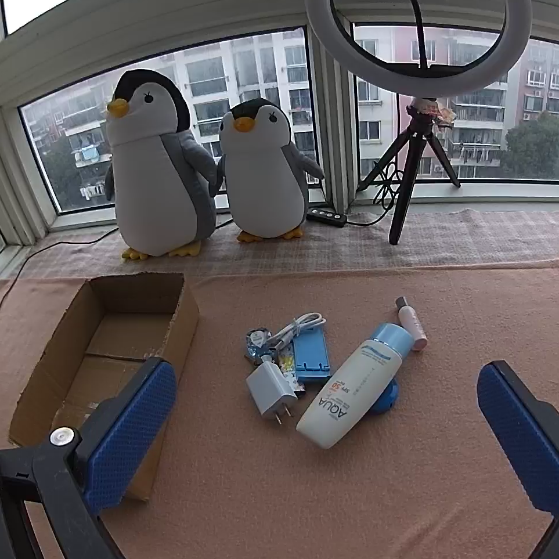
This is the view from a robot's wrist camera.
**From the camera's angle, does the sunscreen bottle at column 370, row 368 head right if it's pushed at the white charger plug?**
No.

**If the arm carries something sideways from the sunscreen bottle at column 370, row 368 to the white charger plug, which direction does it move across the picture, right or left?**
Left.

